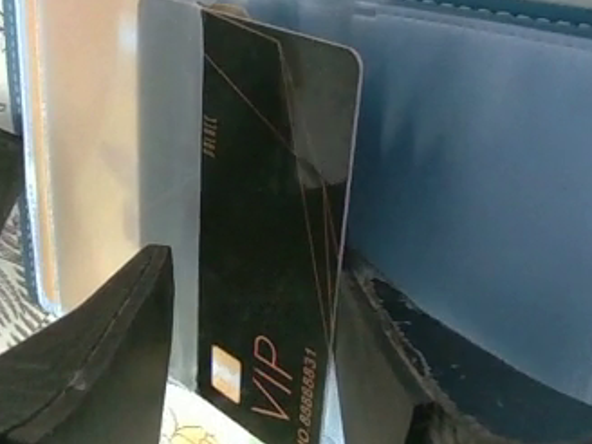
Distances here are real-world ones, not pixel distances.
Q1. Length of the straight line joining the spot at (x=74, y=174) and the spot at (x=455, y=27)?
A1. 9.7 centimeters

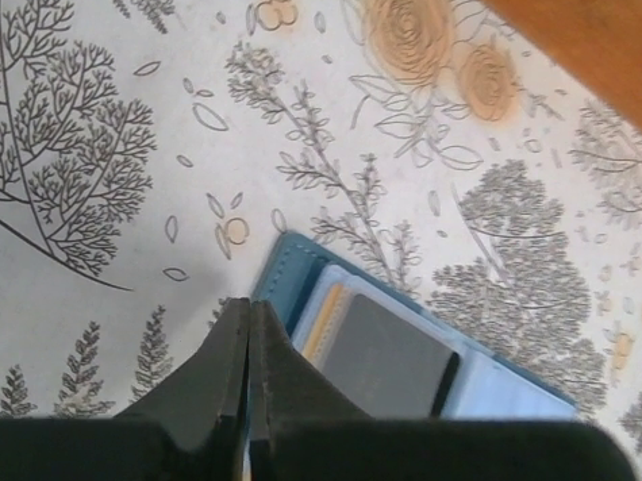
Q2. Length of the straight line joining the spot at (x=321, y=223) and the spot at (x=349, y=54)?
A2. 5.3 centimeters

